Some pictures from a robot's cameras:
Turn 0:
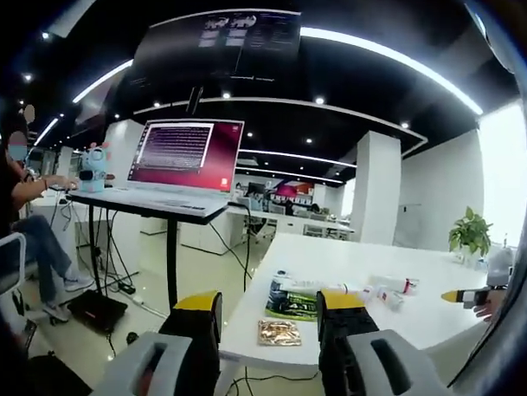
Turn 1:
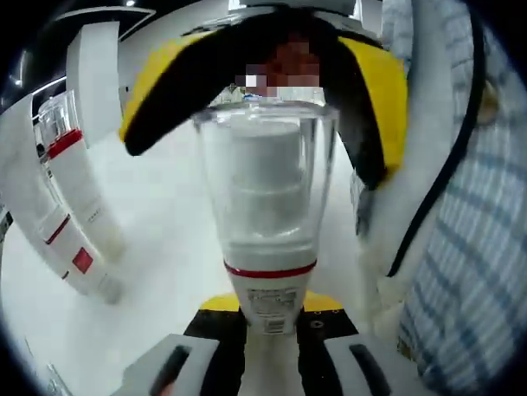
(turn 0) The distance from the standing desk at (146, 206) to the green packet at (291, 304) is 1 foot.
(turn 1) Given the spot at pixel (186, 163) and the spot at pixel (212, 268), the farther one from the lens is the spot at pixel (186, 163).
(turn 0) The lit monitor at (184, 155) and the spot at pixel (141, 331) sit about 4 feet from each other.
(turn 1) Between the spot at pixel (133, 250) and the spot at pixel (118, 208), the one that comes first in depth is the spot at pixel (133, 250).
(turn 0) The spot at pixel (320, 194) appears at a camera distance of 16 feet.
